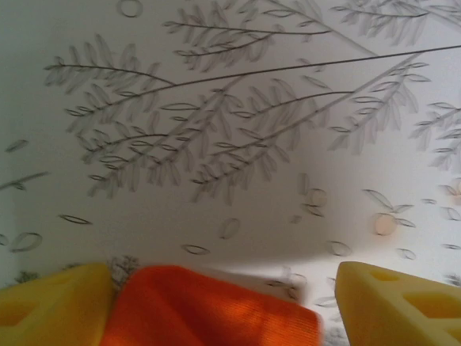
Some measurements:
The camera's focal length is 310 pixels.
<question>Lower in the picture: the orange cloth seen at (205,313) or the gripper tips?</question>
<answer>the orange cloth seen at (205,313)</answer>
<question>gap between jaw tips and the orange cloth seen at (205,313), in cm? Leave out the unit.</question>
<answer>1.1</answer>
